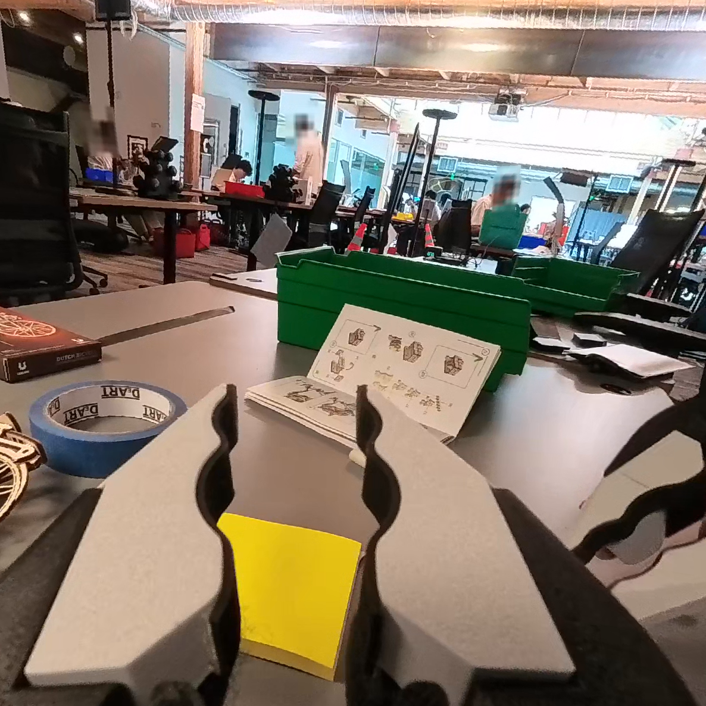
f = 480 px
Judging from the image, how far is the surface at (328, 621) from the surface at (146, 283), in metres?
4.194 metres
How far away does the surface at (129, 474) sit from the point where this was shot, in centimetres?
8.9 centimetres
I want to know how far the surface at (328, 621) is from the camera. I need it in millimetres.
185 millimetres
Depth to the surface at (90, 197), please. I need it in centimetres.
256.0 centimetres
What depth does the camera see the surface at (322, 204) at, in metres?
4.769 metres
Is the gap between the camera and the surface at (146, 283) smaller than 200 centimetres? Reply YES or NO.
NO
